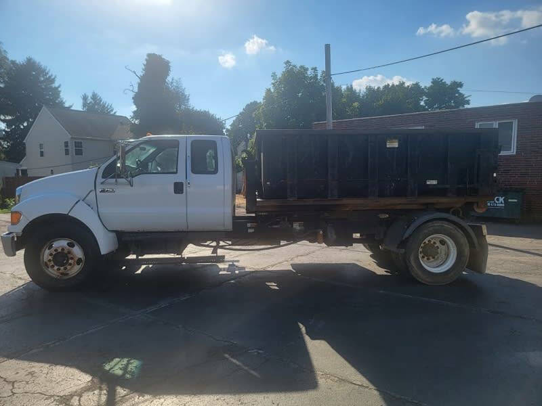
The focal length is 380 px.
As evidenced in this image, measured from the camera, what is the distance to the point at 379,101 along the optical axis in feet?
142

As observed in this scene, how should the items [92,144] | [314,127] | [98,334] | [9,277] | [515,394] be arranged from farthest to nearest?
[92,144], [314,127], [9,277], [98,334], [515,394]

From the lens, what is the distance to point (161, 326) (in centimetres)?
465

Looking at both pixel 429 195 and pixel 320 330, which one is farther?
pixel 429 195

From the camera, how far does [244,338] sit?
14.0 ft

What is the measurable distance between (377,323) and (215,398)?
2.34m

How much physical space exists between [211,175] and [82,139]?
34439mm

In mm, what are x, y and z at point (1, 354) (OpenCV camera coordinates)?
(-2792, 1573, 3938)

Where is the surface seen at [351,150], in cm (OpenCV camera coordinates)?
(130, -85, 614)

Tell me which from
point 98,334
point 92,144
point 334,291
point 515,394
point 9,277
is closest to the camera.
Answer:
point 515,394

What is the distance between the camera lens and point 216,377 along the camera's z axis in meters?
3.44

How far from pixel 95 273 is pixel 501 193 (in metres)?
13.5

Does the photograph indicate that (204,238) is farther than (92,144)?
No

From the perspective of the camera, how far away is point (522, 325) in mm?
4547

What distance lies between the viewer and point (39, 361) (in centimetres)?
381

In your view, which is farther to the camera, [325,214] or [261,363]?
[325,214]

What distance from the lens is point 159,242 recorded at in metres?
6.21

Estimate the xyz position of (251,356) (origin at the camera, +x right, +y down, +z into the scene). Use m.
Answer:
(-0.20, 1.55, 3.83)

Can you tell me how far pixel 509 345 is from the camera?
400cm

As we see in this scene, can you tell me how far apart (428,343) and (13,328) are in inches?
191

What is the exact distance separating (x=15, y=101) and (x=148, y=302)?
2431 inches

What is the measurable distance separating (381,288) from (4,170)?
47645 mm

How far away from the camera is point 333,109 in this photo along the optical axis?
3447cm
